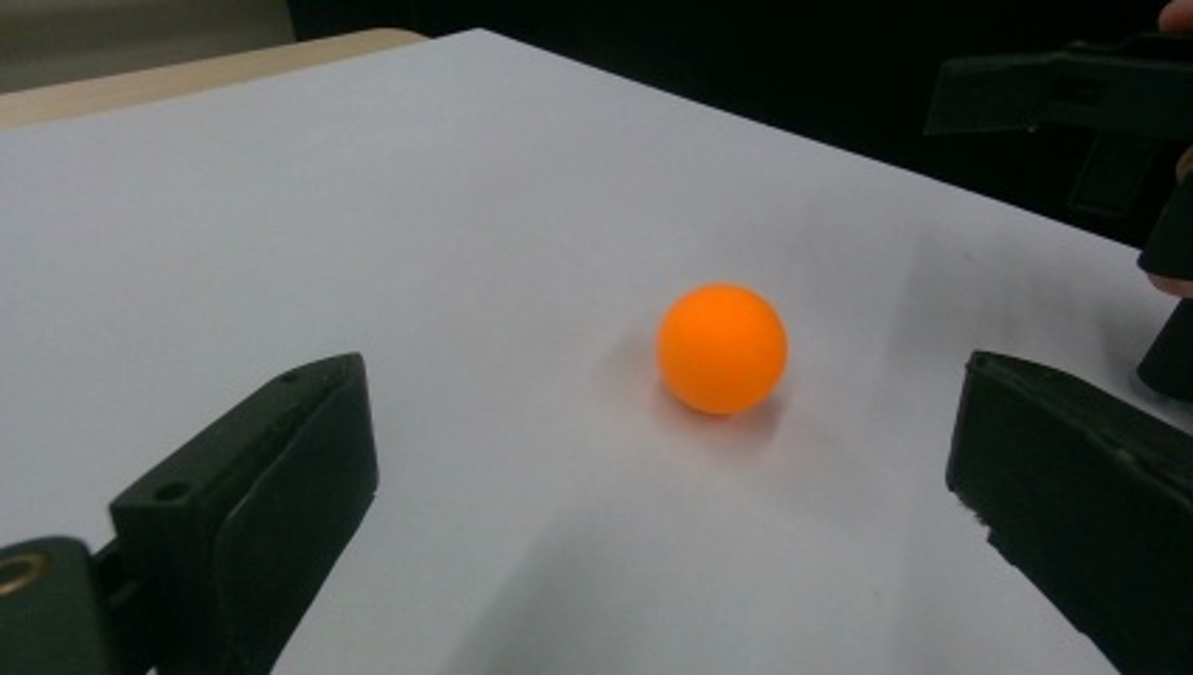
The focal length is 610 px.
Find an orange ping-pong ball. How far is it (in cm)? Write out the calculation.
Position in the image: (721, 336)
Edge pixels: (656, 350), (786, 350)
Size in pixels = 786 - 656 = 130 px
Physical size ≈ 3.8 cm
Distance from the camera = focal length · physical size / size in pixels = 610 · 3.8 / 130 = 17.8 cm
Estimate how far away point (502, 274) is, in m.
0.242
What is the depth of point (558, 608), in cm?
14.4
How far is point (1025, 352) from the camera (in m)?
0.245
